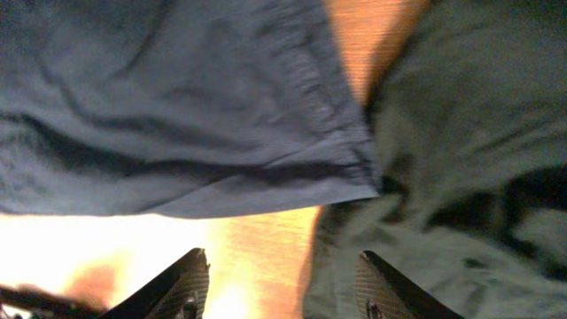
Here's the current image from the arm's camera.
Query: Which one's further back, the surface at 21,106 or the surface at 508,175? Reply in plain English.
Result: Ranking the surface at 21,106 and the surface at 508,175 by depth, the farther comes out as the surface at 21,106.
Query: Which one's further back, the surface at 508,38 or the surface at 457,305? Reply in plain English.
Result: Ranking the surface at 508,38 and the surface at 457,305 by depth, the farther comes out as the surface at 457,305.
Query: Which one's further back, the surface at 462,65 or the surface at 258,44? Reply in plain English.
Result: Ranking the surface at 462,65 and the surface at 258,44 by depth, the farther comes out as the surface at 258,44.
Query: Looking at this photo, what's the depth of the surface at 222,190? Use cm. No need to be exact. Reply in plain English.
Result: The surface at 222,190 appears at a camera distance of 26 cm.
